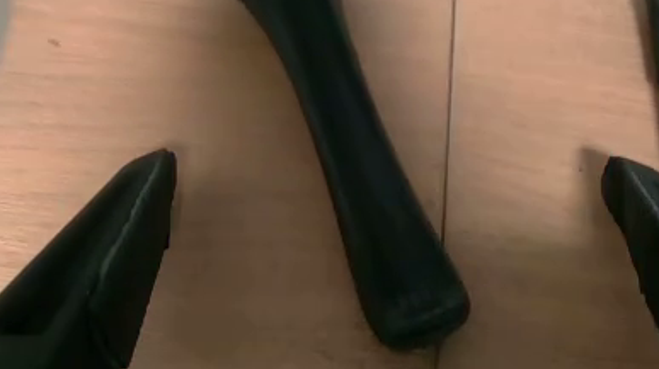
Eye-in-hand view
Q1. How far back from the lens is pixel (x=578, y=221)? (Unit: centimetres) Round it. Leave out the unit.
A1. 14

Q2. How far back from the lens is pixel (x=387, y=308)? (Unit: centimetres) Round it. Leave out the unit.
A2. 12

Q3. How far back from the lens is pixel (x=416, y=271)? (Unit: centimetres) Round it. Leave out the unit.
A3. 12

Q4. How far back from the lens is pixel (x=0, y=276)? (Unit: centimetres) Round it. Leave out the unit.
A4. 13

